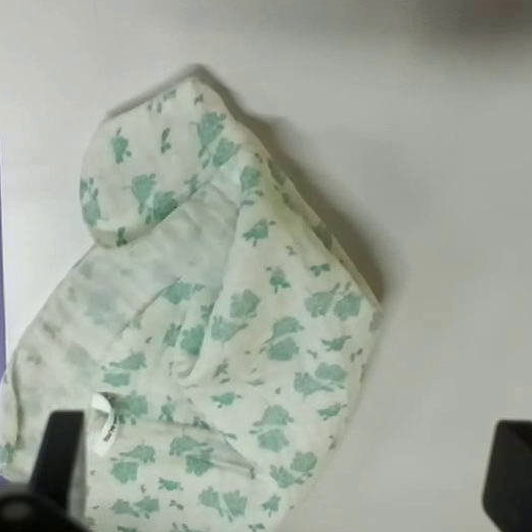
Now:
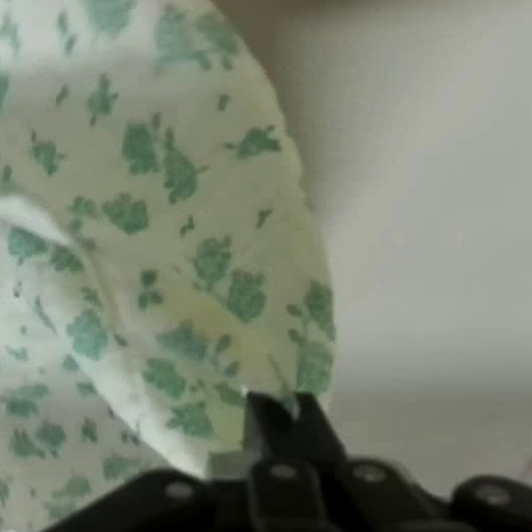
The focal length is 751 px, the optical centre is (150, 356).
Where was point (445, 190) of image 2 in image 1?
[426, 448]
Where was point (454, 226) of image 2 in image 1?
[429, 476]
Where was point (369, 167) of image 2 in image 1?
[371, 418]
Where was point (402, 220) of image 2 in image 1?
[390, 462]
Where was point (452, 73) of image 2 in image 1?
[443, 368]
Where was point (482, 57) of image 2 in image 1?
[466, 363]
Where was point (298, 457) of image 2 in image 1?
on the gripper
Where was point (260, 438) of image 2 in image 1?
on the gripper
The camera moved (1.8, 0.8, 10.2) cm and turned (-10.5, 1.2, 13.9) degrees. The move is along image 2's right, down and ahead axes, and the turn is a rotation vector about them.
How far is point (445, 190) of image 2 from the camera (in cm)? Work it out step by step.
Same point in image 1: (426, 448)
Lens distortion: small
Corrected for the turn = (426, 448) rotated by (10.5, -1.2, -13.9) degrees = (406, 244)
Shift in y = 244 - 190 = 54 px
Pixels from centre = 244 - 356 = -112 px
Depth = (focal length * move down - pixels from centre * move ahead) / shift = (751 * 0.8 - (-112) * 10.2) / 54 = (600.8 - (-1142.4)) / 54 = 1743.2 / 54 = 32.3 cm
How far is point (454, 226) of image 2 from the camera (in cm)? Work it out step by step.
Same point in image 1: (429, 476)
Lens distortion: small
Corrected for the turn = (429, 476) rotated by (10.5, -1.2, -13.9) degrees = (414, 271)
Shift in y = 271 - 226 = 45 px
Pixels from centre = 271 - 356 = -85 px
Depth = (focal length * move down - pixels from centre * move ahead) / shift = (751 * 0.8 - (-85) * 10.2) / 45 = (600.8 - (-867)) / 45 = 1467.8 / 45 = 32.6 cm
